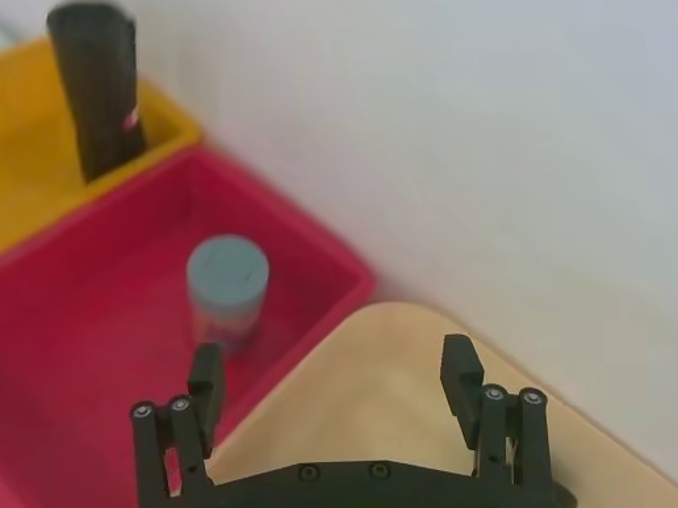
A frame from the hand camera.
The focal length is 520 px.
> Camera-to-point (544, 162) range? Round it. Write numbers in words.
Twenty-five centimetres
> please estimate depth for point (145, 146)
Round it. Write numbers in words.
Thirty-eight centimetres
> Camera-to-point (503, 322) range? Round it. Write numbers in words.
Thirty-two centimetres
> What's the length of the vector from point (480, 106) to point (503, 322)? Round it. Write numbers in words.
Thirteen centimetres
> In terms of distance from the camera, does point (480, 106) exceed point (346, 87)? (yes/no)
No
> Quick one: depth of point (214, 109)? Round it. Write numbers in words.
Thirty-eight centimetres
